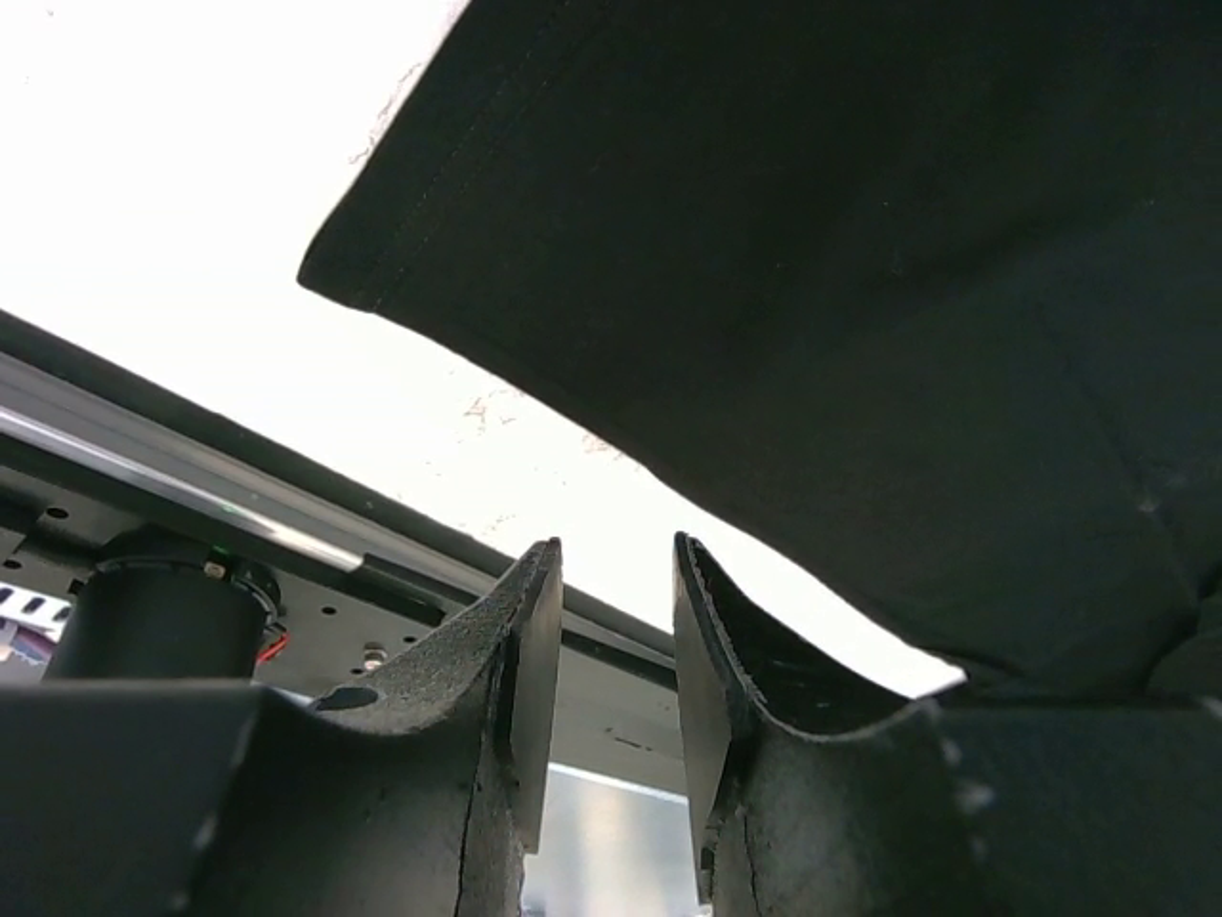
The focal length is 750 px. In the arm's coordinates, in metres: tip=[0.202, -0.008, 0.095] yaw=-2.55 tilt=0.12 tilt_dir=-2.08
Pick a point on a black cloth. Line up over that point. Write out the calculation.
Black cloth: at (867, 266)
Where the gripper would land: (583, 297)
Gap right in the picture ~ 0.081 m
Gap up in the picture ~ 0.004 m
Picture right, in the arm's axes = (cos(yaw), sin(yaw)) = (cos(-2.55), sin(-2.55)) = (-0.830, -0.558)
Picture up, in the arm's axes = (-sin(yaw), cos(yaw)) = (0.558, -0.830)
Move = gap right * picture right + gap up * picture up = 0.081 * (-0.830, -0.558) + 0.004 * (0.558, -0.830) = (-0.065, -0.049) m
New position = tip + move = (0.202, -0.008) + (-0.065, -0.049) = (0.137, -0.057) m
Length of the move = sqrt((-0.065)**2 + (-0.049)**2) = 0.081 m
Lined up already (within 0.02 m)? 0.081 >= 0.02, so no
